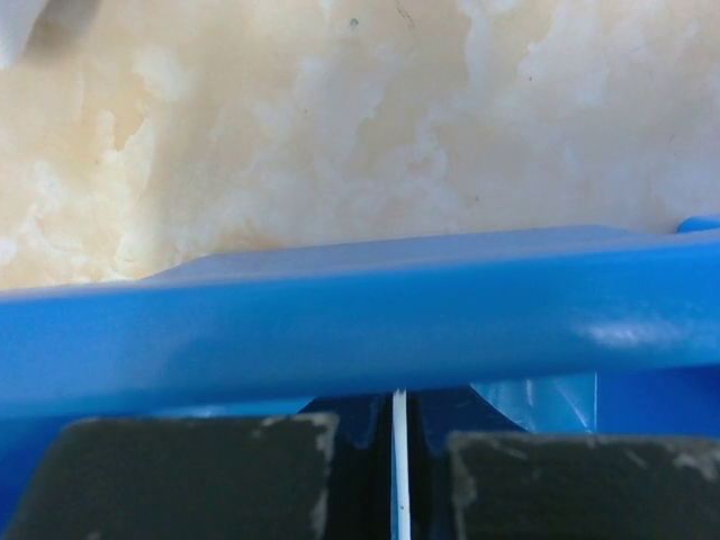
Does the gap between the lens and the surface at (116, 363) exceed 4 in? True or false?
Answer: false
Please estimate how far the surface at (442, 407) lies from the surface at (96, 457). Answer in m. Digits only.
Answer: 0.058
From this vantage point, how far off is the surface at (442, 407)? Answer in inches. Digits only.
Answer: 3.2
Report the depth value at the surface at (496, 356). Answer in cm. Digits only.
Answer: 6.6
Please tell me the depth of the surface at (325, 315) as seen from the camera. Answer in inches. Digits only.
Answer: 2.6
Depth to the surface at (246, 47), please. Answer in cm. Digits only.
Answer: 14.7
